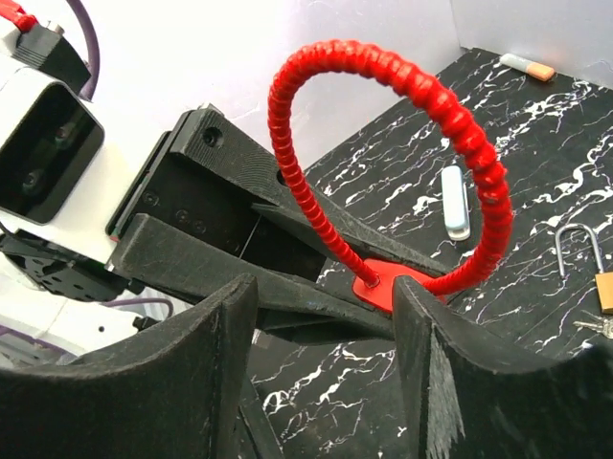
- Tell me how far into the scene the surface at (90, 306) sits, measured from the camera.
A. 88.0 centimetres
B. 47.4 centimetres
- B
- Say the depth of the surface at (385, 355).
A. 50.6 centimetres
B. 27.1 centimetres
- A
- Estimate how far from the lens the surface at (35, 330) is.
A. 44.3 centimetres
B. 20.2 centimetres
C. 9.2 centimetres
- A
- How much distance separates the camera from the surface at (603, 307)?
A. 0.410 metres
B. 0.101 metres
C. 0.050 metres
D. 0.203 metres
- A
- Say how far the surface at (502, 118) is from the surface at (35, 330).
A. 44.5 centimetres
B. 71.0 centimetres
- B
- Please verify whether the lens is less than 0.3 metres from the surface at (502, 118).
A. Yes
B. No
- B
